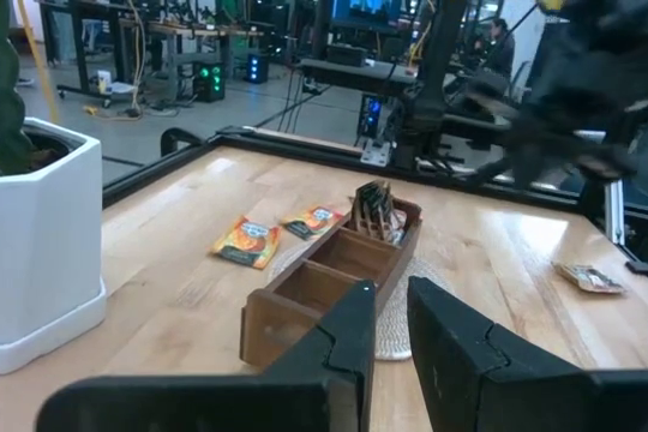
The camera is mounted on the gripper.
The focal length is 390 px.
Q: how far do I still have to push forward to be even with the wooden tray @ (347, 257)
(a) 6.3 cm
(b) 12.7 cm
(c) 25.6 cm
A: c
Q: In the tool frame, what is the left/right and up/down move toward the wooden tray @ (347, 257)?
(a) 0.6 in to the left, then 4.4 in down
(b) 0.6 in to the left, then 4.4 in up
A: a
